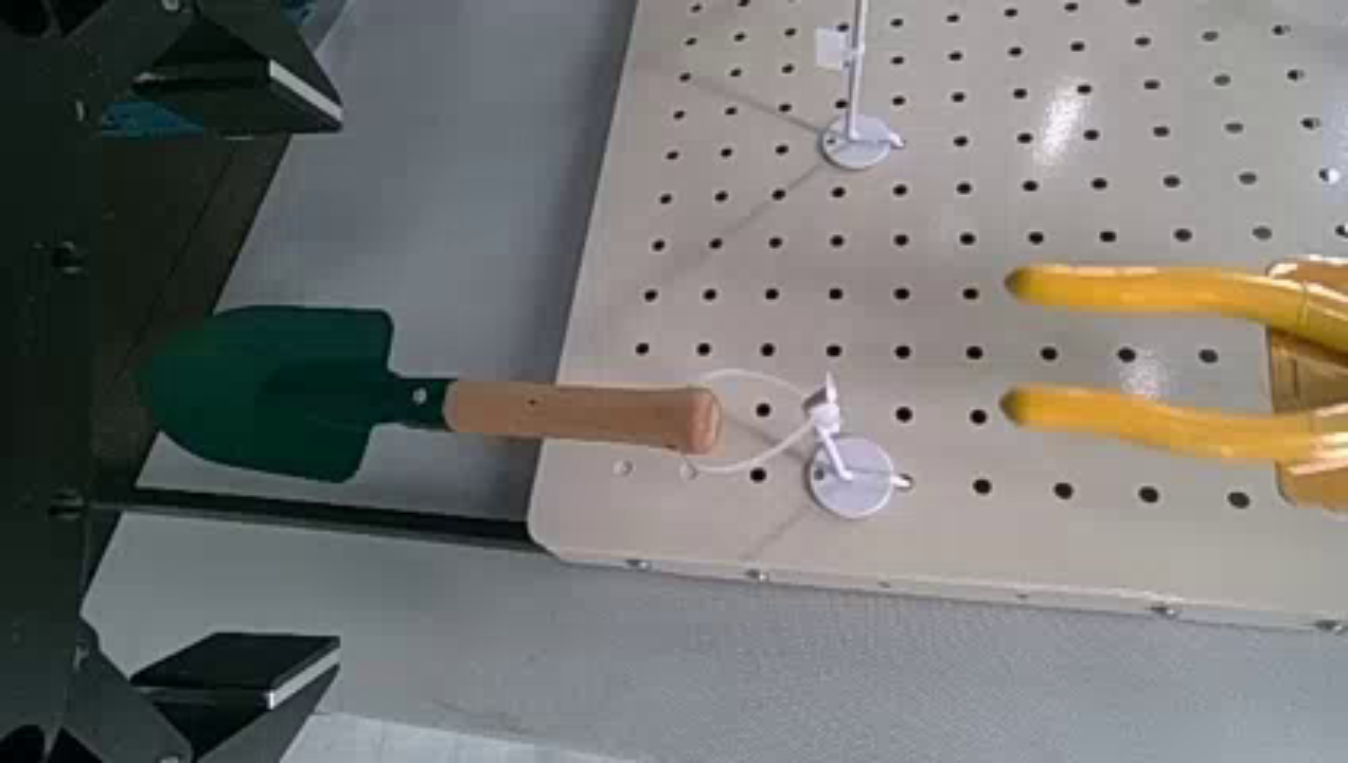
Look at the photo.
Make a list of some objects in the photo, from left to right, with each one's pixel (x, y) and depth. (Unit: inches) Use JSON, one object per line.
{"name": "green garden trowel", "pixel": [275, 389], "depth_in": 9.3}
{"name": "white metal hook", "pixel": [856, 141], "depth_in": 13.5}
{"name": "white pegboard", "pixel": [1085, 131], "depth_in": 12.7}

